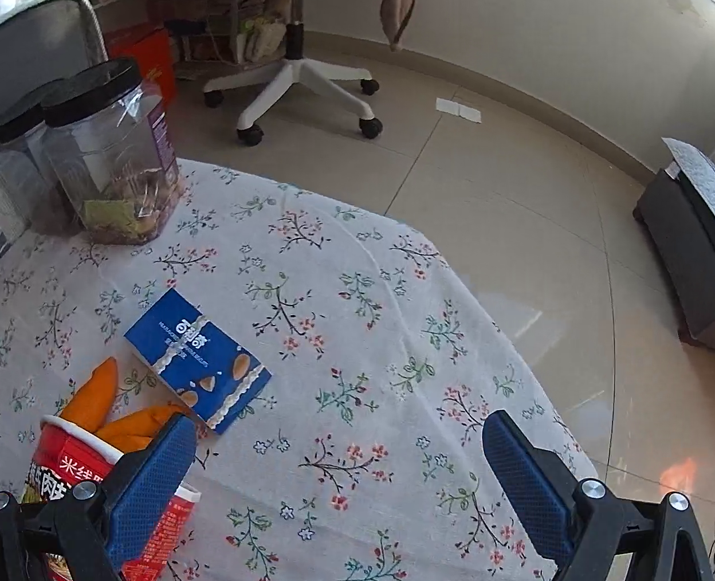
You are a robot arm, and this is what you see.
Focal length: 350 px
what depth is point <534, 147> at
In cm, please.

106

What's the distance to point <441, 192> from the camera position? In cm, please.

81

Does the camera see point <380, 57> from a shorter distance than point <230, 449>? (Y/N)

N

How far back from the lens is point <592, 86>? In cm, please.

103

Checking: how far is point <578, 140> from my camera right now? In cm, please.

122

Range to point <420, 96>? In cm, please.

114

